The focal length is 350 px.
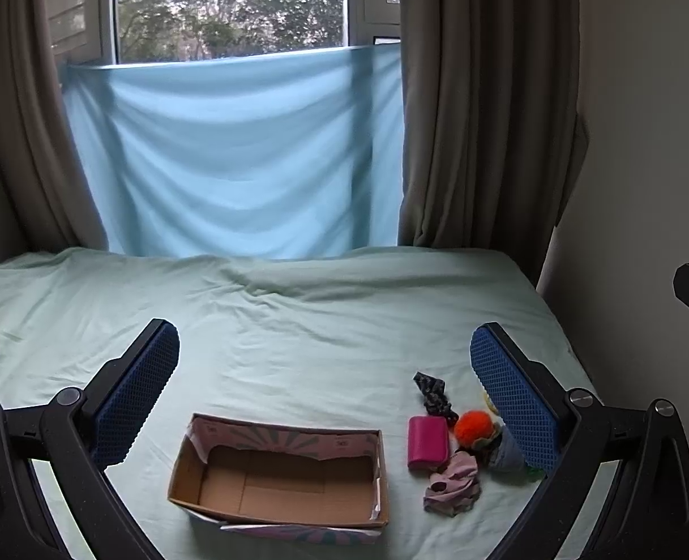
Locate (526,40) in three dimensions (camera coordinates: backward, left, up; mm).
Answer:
(-729, -545, 662)

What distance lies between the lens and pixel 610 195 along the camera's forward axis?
28.12 inches

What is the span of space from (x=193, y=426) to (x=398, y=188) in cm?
93.2

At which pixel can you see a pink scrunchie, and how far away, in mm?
(451,482), 484 mm

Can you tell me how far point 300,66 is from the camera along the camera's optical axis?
35.92 inches

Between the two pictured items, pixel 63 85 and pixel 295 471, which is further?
pixel 63 85

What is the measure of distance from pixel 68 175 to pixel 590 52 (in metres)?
1.74

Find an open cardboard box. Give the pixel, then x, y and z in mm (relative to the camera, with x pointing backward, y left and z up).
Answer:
(281,478), at (-521, 100, -343)

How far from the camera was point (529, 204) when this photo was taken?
1.01 m

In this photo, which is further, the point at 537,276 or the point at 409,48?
the point at 537,276

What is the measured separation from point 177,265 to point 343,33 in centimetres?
93.0

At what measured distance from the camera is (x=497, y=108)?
0.84 metres

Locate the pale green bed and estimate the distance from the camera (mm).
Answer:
(303, 330), 824 mm

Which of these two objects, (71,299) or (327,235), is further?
(327,235)

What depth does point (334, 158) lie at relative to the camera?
109.1cm

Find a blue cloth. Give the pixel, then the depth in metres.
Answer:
(242, 155), 1.056 metres

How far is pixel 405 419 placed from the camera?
0.63 metres

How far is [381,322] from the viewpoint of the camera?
0.85m

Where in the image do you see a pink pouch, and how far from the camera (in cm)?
(428, 443), 54.7 cm

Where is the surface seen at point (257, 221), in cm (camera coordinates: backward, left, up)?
(-119.6, 30.7, 20.5)

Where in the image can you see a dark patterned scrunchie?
(431, 390)

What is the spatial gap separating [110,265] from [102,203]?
1.062ft

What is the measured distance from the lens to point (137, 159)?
1.04 meters
